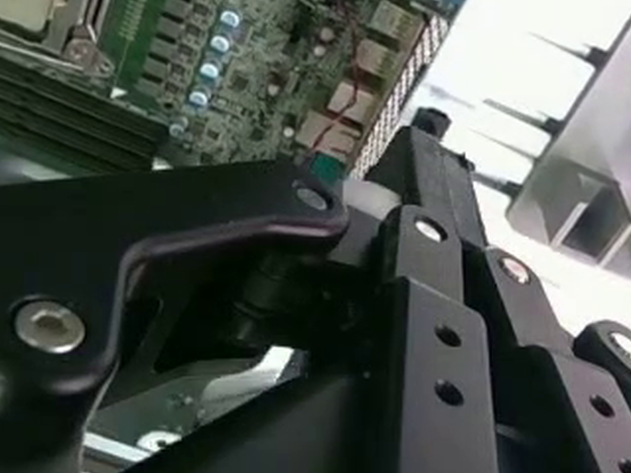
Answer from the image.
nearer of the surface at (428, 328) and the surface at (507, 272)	the surface at (428, 328)
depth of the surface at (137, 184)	0.101 m
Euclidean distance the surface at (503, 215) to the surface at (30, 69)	0.242 m
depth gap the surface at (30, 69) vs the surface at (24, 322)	0.288 m
